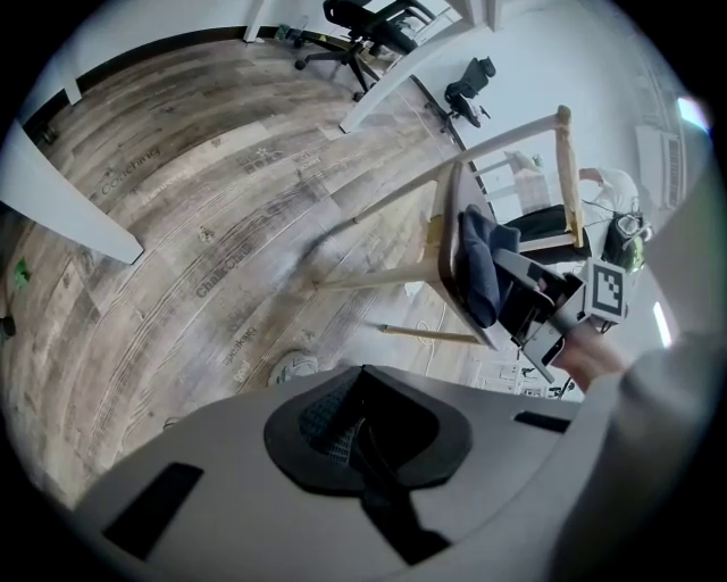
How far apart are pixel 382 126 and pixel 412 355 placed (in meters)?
1.329

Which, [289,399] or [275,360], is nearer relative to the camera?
[289,399]

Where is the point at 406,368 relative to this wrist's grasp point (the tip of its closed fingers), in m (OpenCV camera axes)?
(0.208, 0.340, 0.645)

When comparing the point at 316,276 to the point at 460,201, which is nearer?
the point at 460,201

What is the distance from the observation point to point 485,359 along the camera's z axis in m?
1.569

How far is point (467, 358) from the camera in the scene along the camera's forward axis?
1.248 m

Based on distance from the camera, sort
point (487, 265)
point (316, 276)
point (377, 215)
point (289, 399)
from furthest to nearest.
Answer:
point (377, 215) > point (316, 276) > point (487, 265) > point (289, 399)

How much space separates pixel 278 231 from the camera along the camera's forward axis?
0.461m

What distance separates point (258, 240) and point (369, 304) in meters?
0.433

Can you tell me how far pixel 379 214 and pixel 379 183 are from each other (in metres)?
0.171

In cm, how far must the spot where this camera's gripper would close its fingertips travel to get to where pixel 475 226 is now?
22.8

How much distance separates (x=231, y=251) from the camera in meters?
0.381

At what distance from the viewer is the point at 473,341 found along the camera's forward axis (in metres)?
0.414

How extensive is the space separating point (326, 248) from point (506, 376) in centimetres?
208.9

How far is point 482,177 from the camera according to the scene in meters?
2.198

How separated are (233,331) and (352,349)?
1.249ft

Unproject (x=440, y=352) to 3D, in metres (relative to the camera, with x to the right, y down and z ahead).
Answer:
(0.485, 0.409, 0.955)

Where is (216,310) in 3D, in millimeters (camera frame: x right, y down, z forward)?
(-358, 62, 351)

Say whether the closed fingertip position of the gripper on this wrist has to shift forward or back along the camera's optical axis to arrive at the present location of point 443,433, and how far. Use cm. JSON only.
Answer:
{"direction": "back", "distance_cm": 6.6}

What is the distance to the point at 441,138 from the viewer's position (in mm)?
1517

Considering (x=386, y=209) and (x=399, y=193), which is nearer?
(x=399, y=193)

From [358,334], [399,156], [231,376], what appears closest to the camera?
[231,376]

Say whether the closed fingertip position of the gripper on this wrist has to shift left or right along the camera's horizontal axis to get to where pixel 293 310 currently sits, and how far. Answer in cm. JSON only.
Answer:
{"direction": "left", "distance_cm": 20.2}

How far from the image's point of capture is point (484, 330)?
26.4cm

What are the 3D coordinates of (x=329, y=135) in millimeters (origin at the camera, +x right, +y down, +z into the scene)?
(-131, -645, 590)

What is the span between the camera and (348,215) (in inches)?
24.30

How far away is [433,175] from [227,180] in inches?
22.03
